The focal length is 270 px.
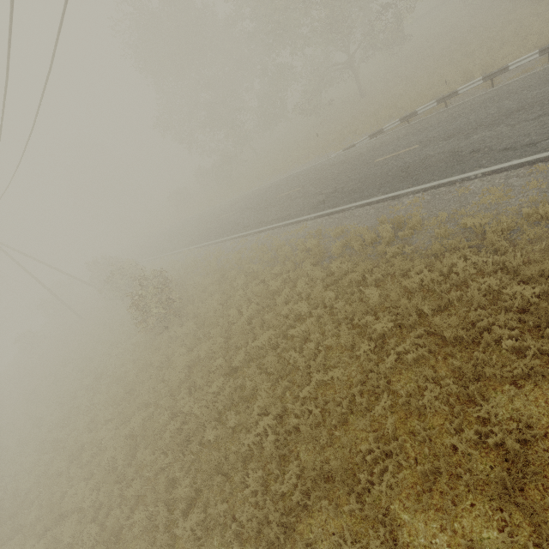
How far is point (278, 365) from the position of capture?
8656 millimetres

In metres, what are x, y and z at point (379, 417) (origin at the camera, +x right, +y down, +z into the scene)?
(2.49, 3.38, 6.50)

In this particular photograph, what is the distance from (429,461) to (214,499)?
5605mm

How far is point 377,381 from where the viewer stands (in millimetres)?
7074

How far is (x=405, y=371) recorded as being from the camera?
6.90 meters

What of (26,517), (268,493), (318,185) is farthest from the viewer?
(318,185)

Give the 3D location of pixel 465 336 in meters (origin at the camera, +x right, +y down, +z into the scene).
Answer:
(4.39, 1.43, 6.31)

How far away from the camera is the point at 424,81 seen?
19562 mm

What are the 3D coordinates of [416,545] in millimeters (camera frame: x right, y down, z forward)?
(2422, 4632, 4684)

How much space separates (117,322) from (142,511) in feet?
48.5

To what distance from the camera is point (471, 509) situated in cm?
469

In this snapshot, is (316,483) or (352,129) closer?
(316,483)

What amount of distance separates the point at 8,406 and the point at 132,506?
21275mm

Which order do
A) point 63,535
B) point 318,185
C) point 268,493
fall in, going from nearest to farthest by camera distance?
point 268,493
point 63,535
point 318,185

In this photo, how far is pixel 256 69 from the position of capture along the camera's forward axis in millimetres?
29641

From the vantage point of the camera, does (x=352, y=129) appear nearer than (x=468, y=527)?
No

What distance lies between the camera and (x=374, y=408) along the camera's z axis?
22.0 feet

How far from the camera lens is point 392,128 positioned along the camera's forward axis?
56.6 feet

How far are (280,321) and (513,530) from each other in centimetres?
737

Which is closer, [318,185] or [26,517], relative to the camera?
[26,517]

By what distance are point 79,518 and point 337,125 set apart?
1130 inches
